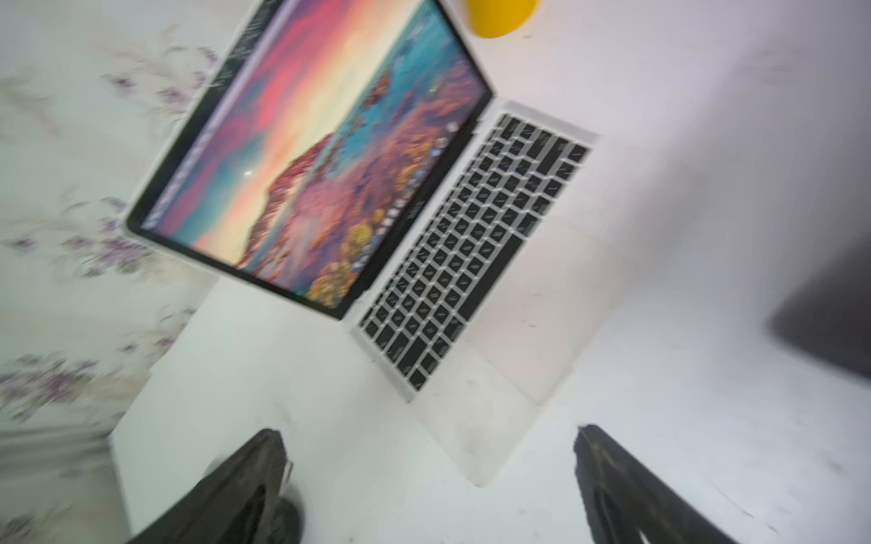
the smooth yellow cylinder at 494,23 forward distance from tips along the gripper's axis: 14.7 in
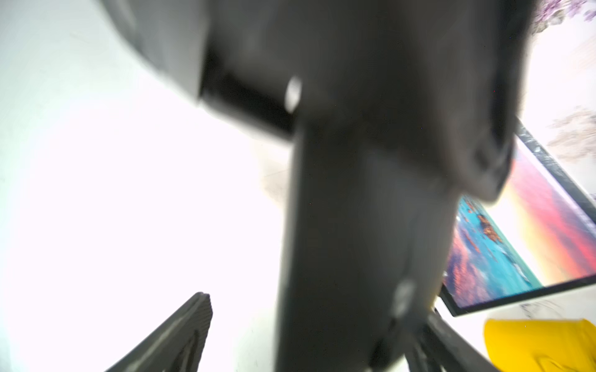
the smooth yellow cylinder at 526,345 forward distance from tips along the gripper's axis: 4.6 in
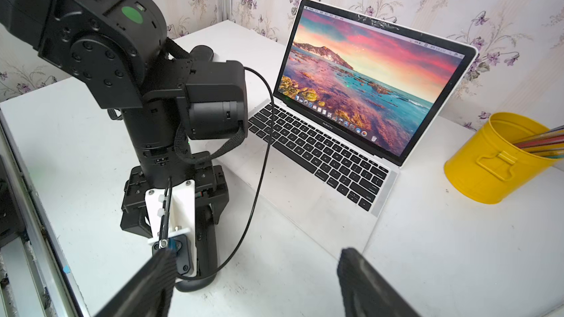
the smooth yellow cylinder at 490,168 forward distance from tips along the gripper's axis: 8.8 in
